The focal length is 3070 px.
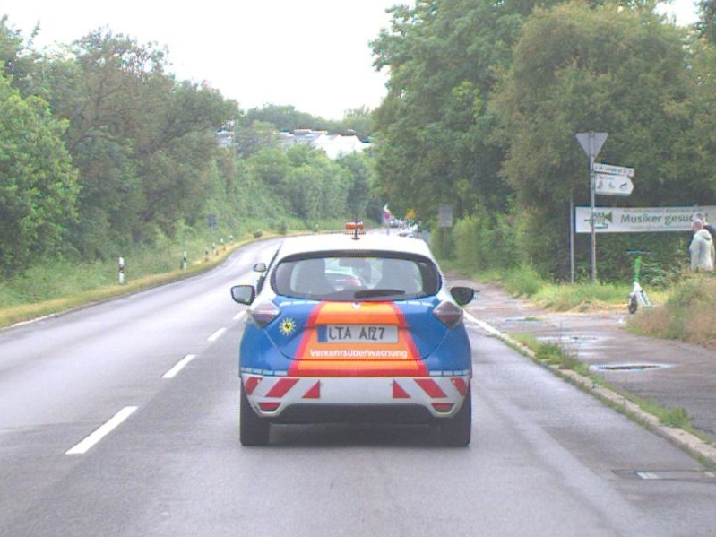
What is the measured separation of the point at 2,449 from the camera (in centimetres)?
2211

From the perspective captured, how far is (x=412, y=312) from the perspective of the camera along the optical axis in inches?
838

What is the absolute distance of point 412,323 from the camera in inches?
838

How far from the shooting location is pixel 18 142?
260 ft

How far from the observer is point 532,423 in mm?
24662

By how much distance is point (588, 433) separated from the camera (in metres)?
23.4

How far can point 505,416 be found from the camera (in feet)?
83.9

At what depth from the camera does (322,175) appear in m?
21.2
